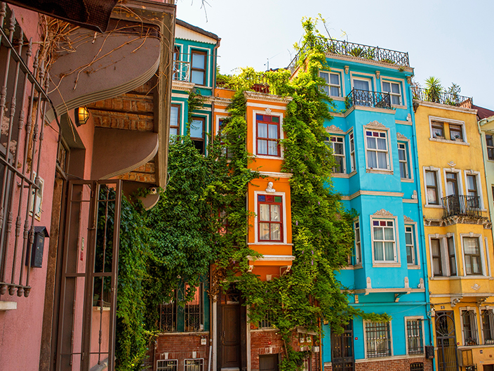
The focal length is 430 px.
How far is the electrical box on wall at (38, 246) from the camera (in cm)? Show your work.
Edges: (42, 226), (38, 267)
Actual size ≈ 32.3 cm
Size in pixels = √((42 − 38)² + (267 − 226)²) = 41 px
Depth = focal length × actual size ÷ size in pixels = 430 × 32.3 ÷ 41 = 338.8 cm
